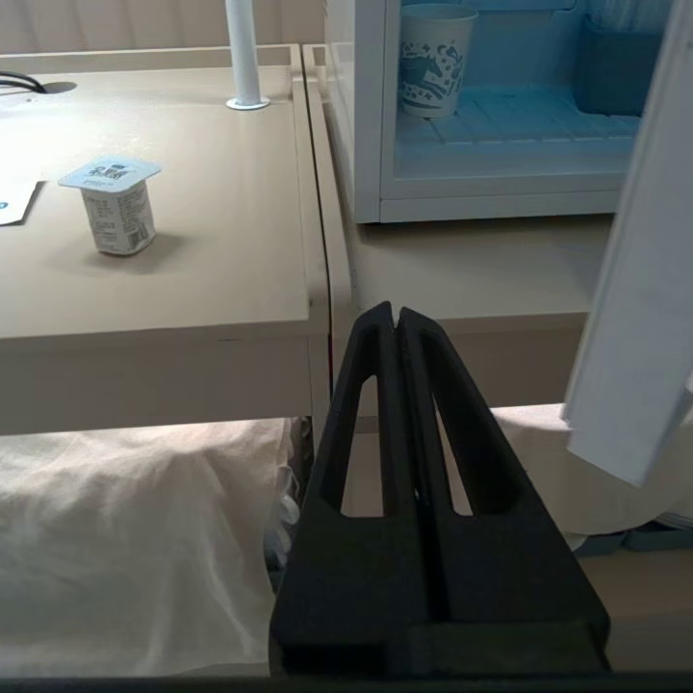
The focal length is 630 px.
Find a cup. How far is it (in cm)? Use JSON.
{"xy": [112, 203], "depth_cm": 48.8}
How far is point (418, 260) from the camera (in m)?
0.52
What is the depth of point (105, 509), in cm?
73.2
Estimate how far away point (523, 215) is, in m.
0.54
